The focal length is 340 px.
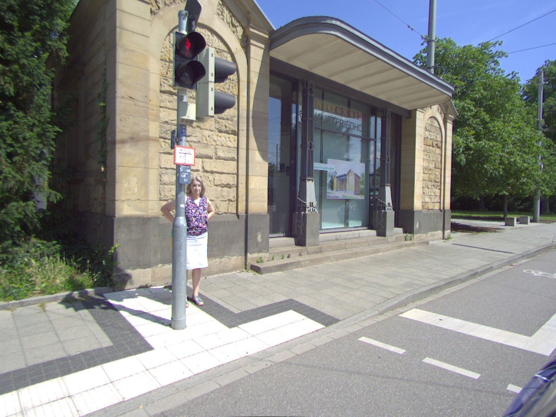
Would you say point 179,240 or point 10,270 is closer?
point 179,240

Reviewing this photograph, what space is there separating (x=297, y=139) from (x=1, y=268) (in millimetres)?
5968

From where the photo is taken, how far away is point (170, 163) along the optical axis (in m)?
5.46

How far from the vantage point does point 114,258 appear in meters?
4.84

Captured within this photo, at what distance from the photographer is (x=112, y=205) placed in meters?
4.96

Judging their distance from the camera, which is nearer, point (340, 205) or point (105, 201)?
point (105, 201)

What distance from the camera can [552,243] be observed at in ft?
41.7

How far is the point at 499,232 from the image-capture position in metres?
15.5

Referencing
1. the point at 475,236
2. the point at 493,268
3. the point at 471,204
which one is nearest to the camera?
the point at 493,268

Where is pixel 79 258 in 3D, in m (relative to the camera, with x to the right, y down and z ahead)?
(-3.29, 0.79, 5.64)

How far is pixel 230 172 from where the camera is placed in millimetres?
6269

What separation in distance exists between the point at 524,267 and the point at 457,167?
838 cm

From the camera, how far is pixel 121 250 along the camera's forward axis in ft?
16.0

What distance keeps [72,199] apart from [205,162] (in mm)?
2309

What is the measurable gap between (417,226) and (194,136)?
8058mm

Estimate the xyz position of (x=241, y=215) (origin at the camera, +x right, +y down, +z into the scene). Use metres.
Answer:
(-0.68, 0.13, 6.34)

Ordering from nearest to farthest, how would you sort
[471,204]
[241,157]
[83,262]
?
1. [83,262]
2. [241,157]
3. [471,204]

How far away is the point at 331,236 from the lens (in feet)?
28.3

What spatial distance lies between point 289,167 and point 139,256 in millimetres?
4366

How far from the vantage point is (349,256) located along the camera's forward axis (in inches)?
319

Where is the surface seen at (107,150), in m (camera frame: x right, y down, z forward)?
(-2.56, -0.84, 5.10)

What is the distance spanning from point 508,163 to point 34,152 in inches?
670
